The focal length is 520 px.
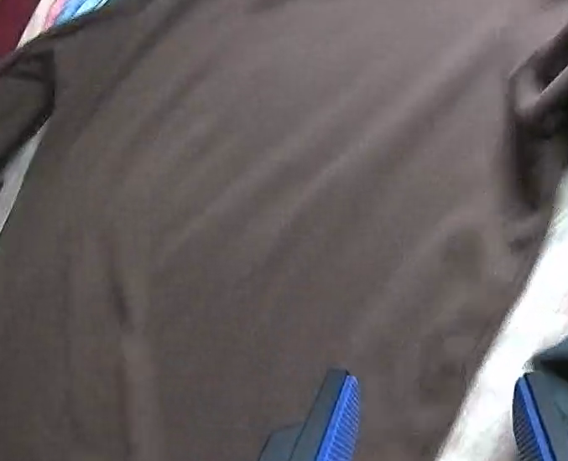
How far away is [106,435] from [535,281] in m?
0.21

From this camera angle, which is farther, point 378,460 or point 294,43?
point 294,43

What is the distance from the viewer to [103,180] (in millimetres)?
336

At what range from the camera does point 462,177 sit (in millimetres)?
181

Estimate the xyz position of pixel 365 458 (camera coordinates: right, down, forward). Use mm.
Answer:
(24, 75, 156)

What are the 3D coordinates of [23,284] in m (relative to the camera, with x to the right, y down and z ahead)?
(-0.202, 0.036, 0.356)

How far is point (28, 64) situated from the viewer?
1.558 feet

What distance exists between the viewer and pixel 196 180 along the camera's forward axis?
0.27 m

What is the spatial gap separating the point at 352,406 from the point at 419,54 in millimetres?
173

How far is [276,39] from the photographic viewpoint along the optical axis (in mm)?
296

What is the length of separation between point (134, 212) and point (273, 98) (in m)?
0.10

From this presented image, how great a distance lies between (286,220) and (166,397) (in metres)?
0.10

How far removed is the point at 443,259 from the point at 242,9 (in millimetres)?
255

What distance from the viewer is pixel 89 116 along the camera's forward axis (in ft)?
1.29

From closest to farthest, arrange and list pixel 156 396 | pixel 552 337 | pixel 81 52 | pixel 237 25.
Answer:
pixel 552 337 → pixel 156 396 → pixel 237 25 → pixel 81 52

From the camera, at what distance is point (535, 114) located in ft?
0.57

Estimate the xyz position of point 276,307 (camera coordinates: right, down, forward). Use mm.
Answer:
(-3, 30, 206)

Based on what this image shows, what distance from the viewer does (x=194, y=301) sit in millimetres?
236

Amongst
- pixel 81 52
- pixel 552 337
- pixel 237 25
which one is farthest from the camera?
pixel 81 52

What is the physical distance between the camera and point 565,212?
153mm

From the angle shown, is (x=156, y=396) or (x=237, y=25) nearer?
(x=156, y=396)

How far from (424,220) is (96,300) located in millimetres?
198

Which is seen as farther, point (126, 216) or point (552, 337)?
point (126, 216)
